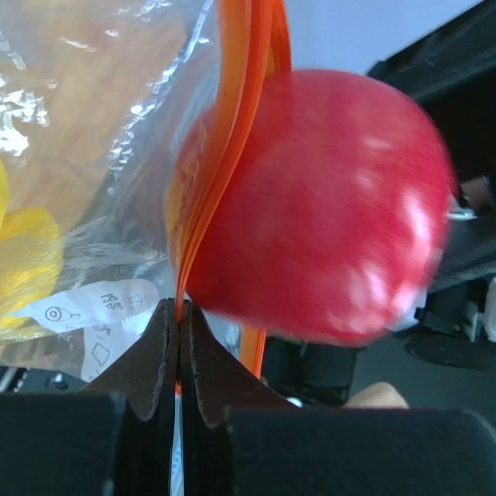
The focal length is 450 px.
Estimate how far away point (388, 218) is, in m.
0.116
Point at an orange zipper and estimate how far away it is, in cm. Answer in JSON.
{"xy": [231, 124], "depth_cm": 11.5}
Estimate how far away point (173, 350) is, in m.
0.103
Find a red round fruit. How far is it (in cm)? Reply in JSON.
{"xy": [325, 206], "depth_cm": 11.9}
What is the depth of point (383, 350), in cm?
386.4
